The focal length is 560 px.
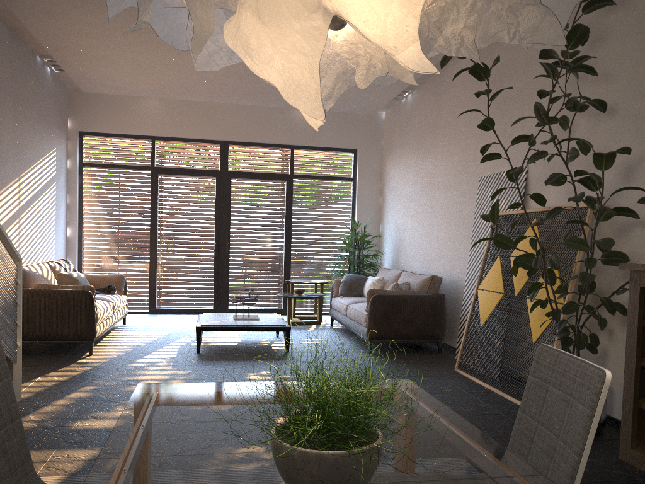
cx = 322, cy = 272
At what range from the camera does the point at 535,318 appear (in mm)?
4508

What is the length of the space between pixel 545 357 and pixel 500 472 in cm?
62

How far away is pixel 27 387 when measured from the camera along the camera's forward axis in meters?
4.49

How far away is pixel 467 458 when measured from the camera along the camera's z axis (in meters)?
1.35

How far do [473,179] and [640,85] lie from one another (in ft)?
8.19

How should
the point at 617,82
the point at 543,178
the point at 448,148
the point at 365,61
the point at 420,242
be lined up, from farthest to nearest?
the point at 420,242 > the point at 448,148 > the point at 543,178 > the point at 617,82 > the point at 365,61

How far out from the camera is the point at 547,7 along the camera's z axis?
3.31ft

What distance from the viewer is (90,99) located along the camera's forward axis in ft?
28.8

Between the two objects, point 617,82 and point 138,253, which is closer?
point 617,82

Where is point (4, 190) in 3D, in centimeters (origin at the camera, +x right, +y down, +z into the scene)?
(-353, -91, 619)

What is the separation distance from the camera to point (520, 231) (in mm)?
5078

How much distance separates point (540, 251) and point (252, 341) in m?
3.91

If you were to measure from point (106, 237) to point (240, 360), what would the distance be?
14.8 feet

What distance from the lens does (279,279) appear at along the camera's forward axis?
9.66 m

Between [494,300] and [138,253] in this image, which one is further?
[138,253]

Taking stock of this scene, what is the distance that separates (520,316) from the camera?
523 cm

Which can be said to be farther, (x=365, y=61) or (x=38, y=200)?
(x=38, y=200)

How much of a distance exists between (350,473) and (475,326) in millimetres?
4607

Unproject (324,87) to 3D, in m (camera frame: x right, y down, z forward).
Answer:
(0.01, -0.44, 1.34)

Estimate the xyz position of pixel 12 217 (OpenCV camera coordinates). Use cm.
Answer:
(-358, -63, 644)

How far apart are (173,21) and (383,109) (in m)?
8.43

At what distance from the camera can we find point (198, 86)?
7.94 metres

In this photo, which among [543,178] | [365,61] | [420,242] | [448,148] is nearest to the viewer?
[365,61]
